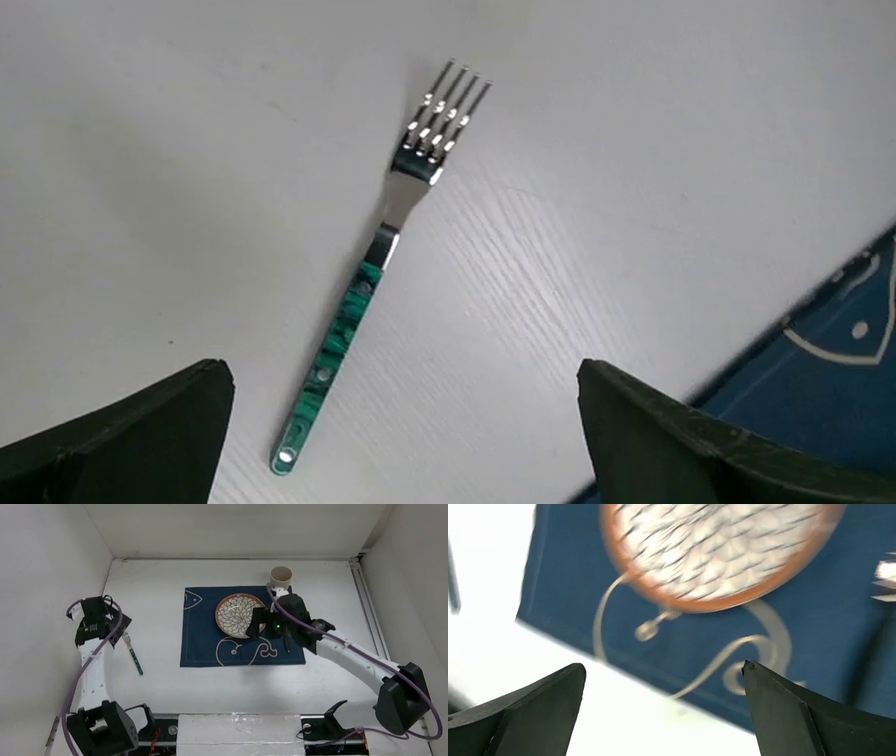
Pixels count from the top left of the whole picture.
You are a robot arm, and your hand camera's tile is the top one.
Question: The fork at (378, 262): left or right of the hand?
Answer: left

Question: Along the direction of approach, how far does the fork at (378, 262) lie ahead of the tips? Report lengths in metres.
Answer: 0.112

